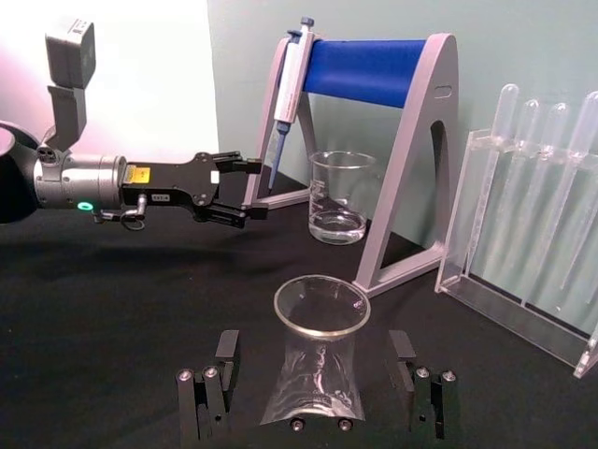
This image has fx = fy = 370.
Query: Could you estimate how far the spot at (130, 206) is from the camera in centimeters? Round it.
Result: Around 38 cm.
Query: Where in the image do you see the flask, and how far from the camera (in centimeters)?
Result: (318, 359), 17 cm
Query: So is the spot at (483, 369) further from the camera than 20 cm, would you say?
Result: Yes.
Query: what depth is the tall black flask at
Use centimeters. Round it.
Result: I can't see the tall black flask here.
